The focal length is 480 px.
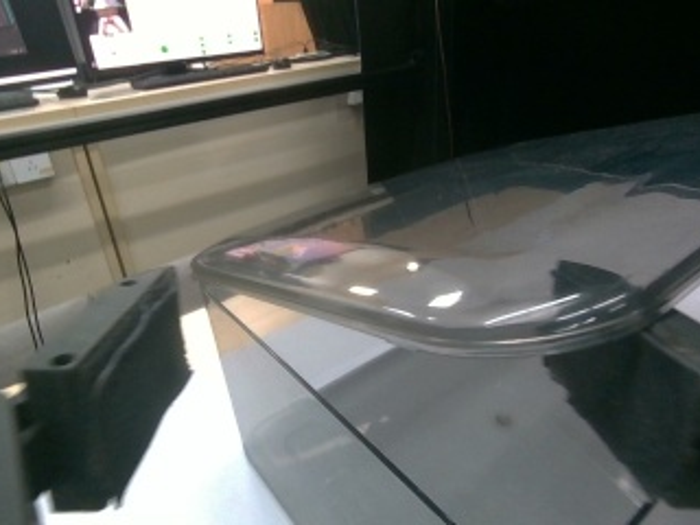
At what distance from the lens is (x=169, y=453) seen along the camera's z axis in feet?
0.767

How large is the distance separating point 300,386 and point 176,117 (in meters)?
0.935

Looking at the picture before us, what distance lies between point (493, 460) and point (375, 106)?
1215mm

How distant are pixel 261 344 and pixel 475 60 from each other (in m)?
1.363

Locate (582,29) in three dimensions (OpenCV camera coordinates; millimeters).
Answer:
(538, -541, 1134)

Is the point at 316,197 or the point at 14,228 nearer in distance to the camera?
the point at 14,228

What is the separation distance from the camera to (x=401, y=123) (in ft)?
4.573

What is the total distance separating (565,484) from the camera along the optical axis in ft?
0.692

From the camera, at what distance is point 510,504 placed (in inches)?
8.04

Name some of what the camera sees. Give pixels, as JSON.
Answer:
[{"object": "clear lid", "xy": [467, 272]}]

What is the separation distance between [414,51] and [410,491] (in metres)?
1.381

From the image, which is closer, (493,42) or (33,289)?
(33,289)

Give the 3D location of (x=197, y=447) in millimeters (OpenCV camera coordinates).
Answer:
(-78, 94, 237)

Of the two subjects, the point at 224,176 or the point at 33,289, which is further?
the point at 224,176

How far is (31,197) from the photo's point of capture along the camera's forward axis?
110.3cm

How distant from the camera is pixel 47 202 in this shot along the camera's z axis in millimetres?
1134

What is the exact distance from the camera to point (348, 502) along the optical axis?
0.137 meters

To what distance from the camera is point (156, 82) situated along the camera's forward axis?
140.3 centimetres
